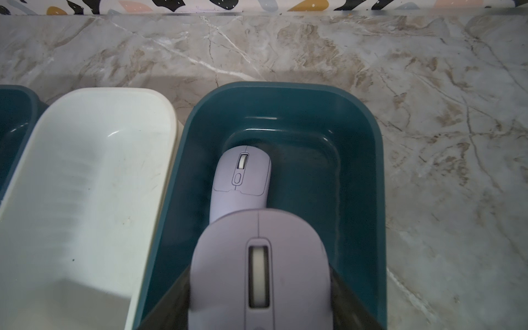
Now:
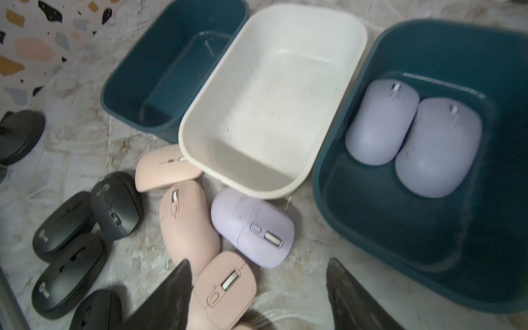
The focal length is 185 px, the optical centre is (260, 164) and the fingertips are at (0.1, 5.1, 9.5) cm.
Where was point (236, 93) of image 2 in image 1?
[73, 206]
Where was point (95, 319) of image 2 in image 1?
out of view
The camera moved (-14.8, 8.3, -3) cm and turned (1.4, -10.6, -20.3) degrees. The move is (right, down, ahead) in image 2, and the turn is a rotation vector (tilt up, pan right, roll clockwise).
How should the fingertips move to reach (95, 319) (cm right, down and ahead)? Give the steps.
Same point in image 1: out of view, so can't triangulate
Depth ≈ 20.7 cm
Right of the camera ≈ -18.5 cm
Down from the camera ≈ 16.2 cm
Offset = (right, down, depth) - fingertips = (-18.5, 16.2, 20.7) - (0.1, 5.1, 9.5) = (-18.6, 11.1, 11.2) cm
If I closed now, would that point be between the fingertips? no
